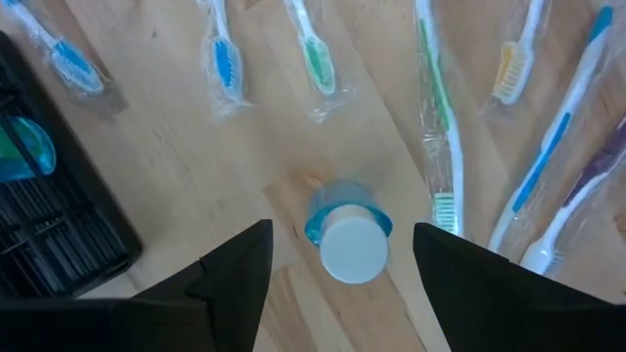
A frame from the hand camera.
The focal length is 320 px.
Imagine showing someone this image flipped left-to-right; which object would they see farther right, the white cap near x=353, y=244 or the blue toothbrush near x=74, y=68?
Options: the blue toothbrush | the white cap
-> the blue toothbrush
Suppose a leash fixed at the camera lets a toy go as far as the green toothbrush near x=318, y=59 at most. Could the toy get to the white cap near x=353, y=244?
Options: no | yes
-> yes
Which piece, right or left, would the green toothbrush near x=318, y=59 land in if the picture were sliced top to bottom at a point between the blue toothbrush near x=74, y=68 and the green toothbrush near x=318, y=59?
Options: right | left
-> right
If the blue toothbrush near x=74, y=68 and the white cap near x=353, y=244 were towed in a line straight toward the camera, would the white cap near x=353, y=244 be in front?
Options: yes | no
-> yes
